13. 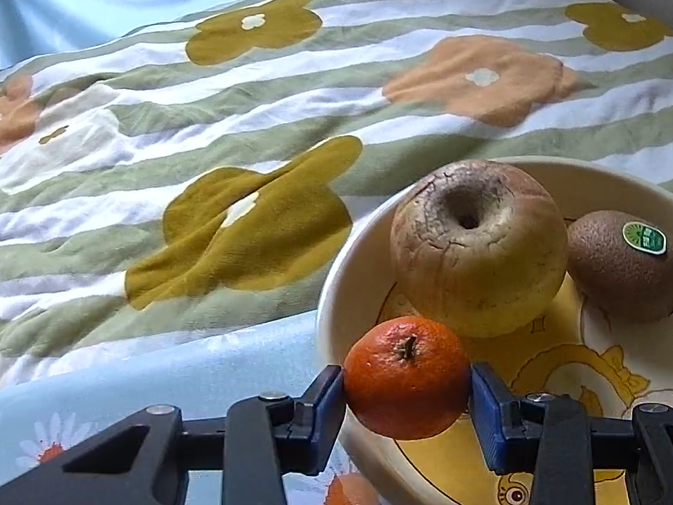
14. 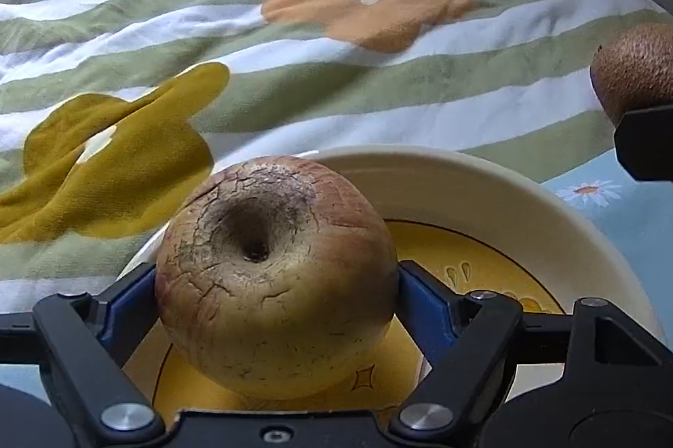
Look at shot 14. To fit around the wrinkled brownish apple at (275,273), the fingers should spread 65 millimeters.
